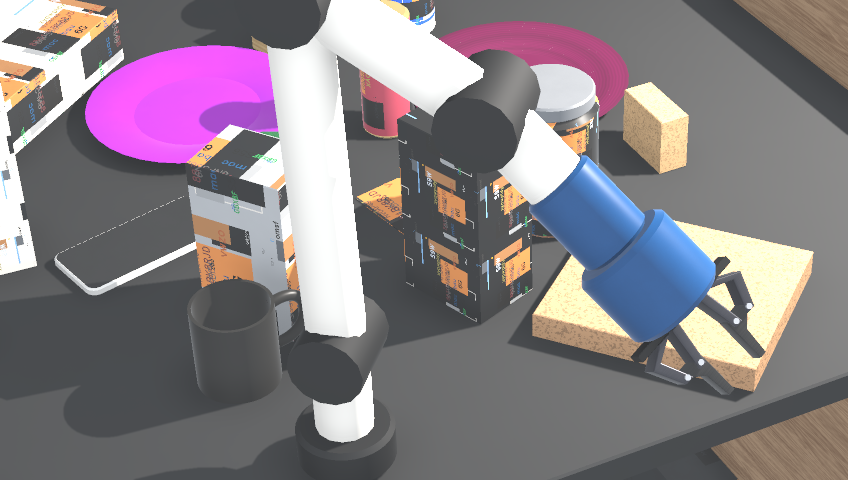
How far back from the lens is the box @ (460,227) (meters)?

1.62

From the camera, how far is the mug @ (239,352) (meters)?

1.56

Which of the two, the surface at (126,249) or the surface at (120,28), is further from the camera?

surface at (120,28)

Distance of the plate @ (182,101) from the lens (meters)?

1.98

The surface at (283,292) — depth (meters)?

1.60

